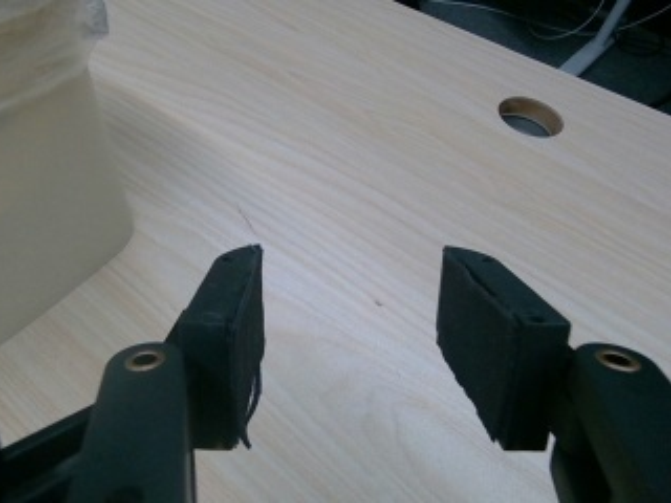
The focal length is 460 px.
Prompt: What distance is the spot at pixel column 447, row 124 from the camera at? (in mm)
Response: about 335 mm

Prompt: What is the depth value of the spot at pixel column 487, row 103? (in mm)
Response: about 356 mm

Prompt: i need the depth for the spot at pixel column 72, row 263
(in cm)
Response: about 21.0 cm

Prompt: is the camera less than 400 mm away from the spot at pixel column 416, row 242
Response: yes

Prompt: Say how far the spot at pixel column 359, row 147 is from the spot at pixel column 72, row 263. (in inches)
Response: about 7.4 in

